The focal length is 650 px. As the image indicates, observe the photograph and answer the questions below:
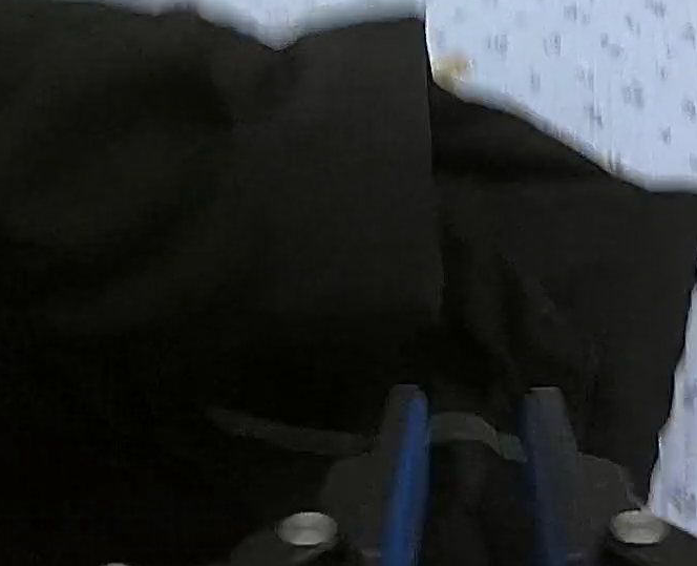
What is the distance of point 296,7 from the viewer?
414 mm

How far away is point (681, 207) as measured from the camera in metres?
0.284

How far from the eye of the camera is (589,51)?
15.02 inches

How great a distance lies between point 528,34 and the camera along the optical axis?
0.391 metres

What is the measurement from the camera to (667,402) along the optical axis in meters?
0.248

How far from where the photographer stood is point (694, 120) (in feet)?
1.143

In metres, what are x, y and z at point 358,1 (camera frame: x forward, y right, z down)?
(0.416, 0.001, -0.189)

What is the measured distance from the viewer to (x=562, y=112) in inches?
13.91

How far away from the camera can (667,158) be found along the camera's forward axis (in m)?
0.334

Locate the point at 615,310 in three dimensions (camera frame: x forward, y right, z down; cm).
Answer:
(26.3, 11.3, 1.3)

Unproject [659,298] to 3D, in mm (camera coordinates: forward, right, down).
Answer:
(267, 137, 8)

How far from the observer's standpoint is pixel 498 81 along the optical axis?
0.369 metres

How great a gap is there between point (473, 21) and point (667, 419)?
0.282 metres
